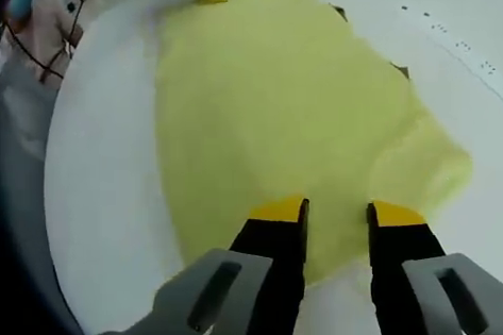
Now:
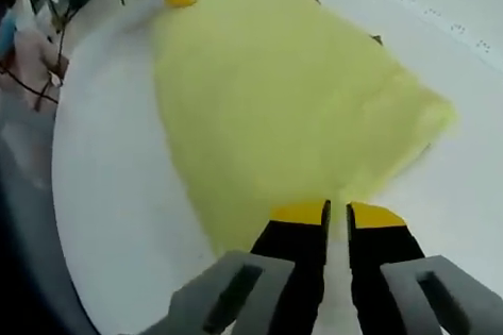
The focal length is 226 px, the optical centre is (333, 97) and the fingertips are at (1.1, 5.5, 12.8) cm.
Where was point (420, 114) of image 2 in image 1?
[438, 168]
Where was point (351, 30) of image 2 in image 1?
[376, 56]
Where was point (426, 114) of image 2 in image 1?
[444, 170]
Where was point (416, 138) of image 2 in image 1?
[429, 197]
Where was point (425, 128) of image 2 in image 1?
[440, 187]
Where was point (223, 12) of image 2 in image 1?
[245, 15]
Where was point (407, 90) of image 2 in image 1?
[430, 138]
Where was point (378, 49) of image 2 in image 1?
[403, 83]
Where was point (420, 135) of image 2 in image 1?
[433, 194]
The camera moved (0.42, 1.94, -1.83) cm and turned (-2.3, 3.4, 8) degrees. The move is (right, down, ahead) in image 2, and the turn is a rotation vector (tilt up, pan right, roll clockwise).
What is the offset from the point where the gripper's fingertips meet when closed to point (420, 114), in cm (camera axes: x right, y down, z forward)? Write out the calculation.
Same point in image 1: (438, 168)
Lens distortion: too large to triangulate
Depth by eye ≈ 16.6 cm
Right of the camera ≈ 6.8 cm
Down from the camera ≈ 1.3 cm
Offset = (right, down, depth) - fingertips = (6.8, 1.3, 16.6) - (1.1, 5.5, 12.8) = (5.7, -4.2, 3.8) cm
Between the fingers? no
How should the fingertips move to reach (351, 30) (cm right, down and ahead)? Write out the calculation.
Same point in image 1: (376, 56)
Lens distortion: too large to triangulate
Depth by eye ≈ 23.4 cm
Right of the camera ≈ 2.0 cm
Down from the camera ≈ -7.2 cm
Offset = (right, down, depth) - fingertips = (2.0, -7.2, 23.4) - (1.1, 5.5, 12.8) = (0.9, -12.7, 10.6) cm
Between the fingers? no
